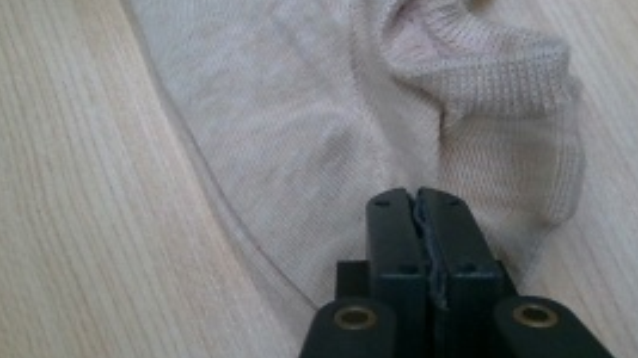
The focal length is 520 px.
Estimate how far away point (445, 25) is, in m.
0.105
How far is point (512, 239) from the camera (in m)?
0.102
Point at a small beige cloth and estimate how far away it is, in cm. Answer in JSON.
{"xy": [352, 91], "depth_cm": 12.2}
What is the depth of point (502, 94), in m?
0.098
